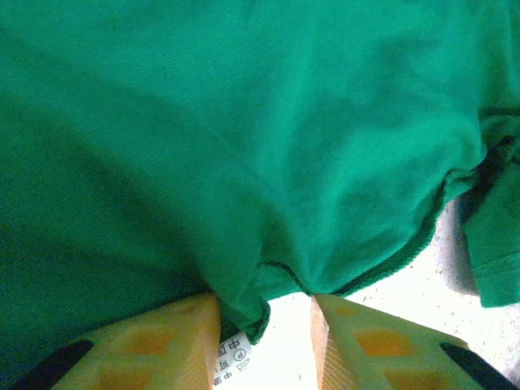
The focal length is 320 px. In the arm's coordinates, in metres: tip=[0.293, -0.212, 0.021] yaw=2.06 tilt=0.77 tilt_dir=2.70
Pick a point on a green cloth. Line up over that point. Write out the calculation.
Green cloth: at (249, 150)
Spot straight below the gripper: (260, 308)
Gap right in the picture ≈ -0.004 m
Gap up in the picture ≈ 0.046 m
Picture right, in the arm's axes = (cos(yaw), sin(yaw)) = (cos(2.06), sin(2.06)) = (-0.470, 0.883)
Picture up, in the arm's axes = (-sin(yaw), cos(yaw)) = (-0.883, -0.470)
Move = gap right × picture right + gap up × picture up = -0.004 × (-0.470, 0.883) + 0.046 × (-0.883, -0.470) = (-0.039, -0.025) m
Goal = tip + move = (0.293, -0.212) + (-0.039, -0.025) = (0.254, -0.237) m
Length of the move = √((-0.039)² + (-0.025)²) = 0.046 m
Lined up before moving (within 0.02 m)? 0.046 ≥ 0.02, so no
